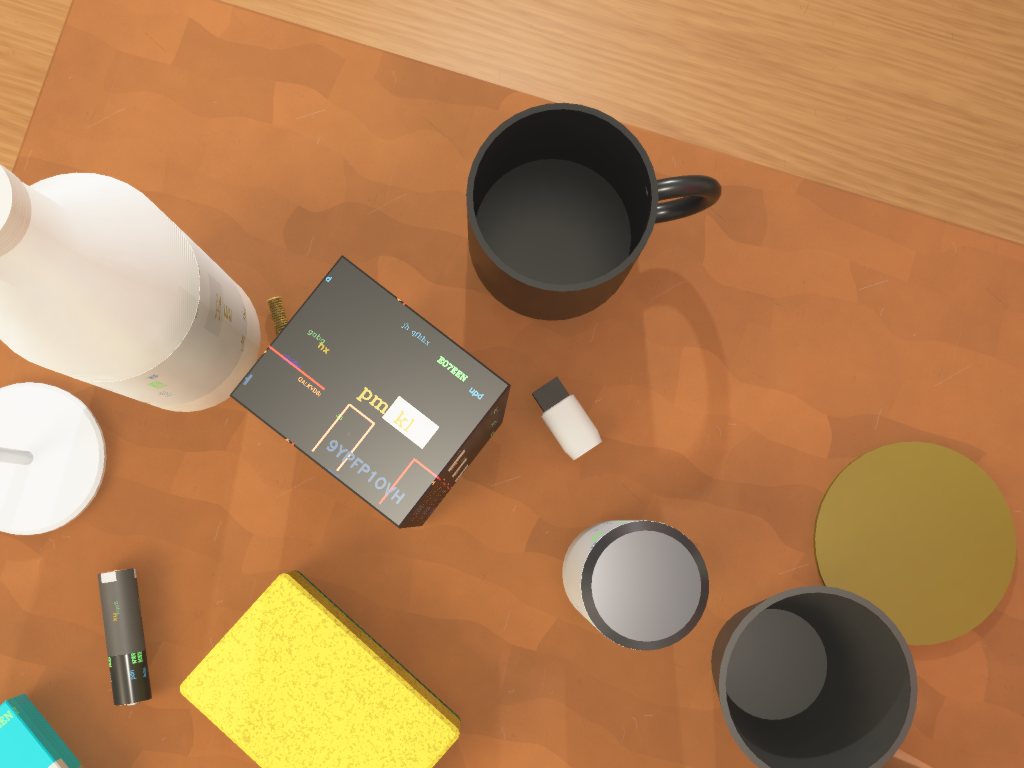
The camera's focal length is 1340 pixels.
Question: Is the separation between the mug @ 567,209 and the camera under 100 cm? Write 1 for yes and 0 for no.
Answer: 1

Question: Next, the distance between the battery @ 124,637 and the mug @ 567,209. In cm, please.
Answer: ~30.9 cm

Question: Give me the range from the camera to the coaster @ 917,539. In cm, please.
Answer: Roughly 68.3 cm from the viewpoint.

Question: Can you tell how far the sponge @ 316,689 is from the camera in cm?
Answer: Close to 63.2 cm.

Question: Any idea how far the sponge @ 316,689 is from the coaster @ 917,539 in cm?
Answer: approx 31.0 cm

